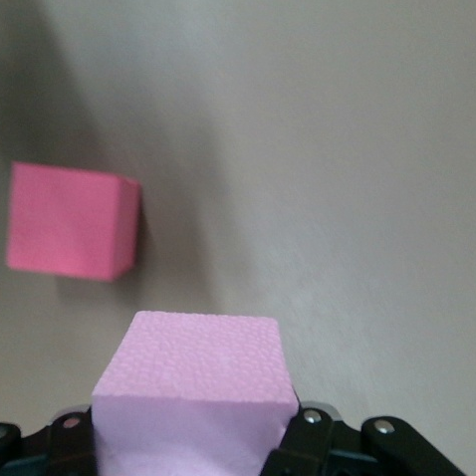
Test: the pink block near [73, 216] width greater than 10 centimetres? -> no
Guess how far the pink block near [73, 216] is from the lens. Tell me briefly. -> Around 21.5 centimetres.
